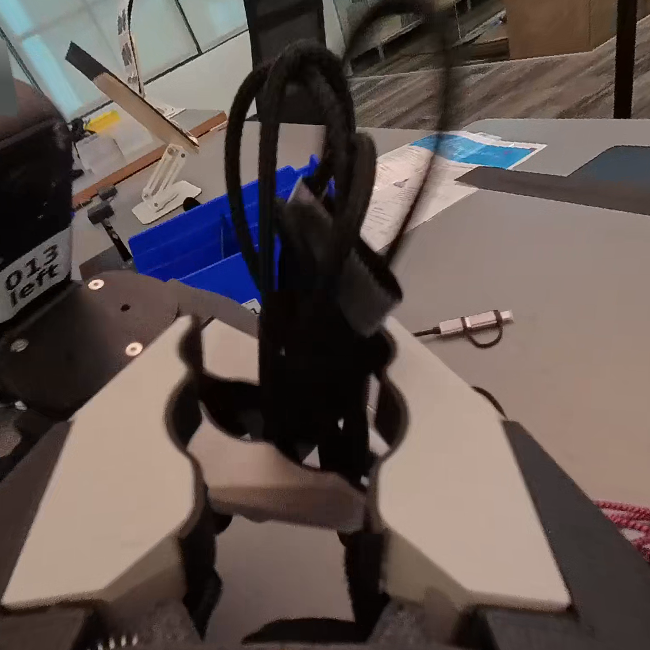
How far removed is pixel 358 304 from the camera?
0.345ft

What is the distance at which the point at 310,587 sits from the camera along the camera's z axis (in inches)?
10.83

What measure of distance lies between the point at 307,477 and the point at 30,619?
0.099 meters

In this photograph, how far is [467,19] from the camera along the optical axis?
4880 millimetres

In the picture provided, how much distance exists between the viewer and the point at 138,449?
80 mm

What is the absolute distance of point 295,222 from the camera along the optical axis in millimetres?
105

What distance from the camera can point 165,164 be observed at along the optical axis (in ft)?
4.063

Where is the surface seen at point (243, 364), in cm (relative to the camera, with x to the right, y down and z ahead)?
(-3.2, 1.6, 17.5)

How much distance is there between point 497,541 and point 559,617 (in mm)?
12

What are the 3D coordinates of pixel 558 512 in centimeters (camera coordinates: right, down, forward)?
(3.7, 3.0, 7.4)

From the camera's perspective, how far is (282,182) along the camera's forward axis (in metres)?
0.637

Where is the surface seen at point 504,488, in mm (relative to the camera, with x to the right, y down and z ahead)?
(30, 28, 78)

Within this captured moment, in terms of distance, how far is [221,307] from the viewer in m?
0.197

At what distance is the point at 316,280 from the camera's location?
0.342ft

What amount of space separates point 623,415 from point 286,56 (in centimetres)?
31.0

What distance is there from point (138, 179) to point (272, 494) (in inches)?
66.38
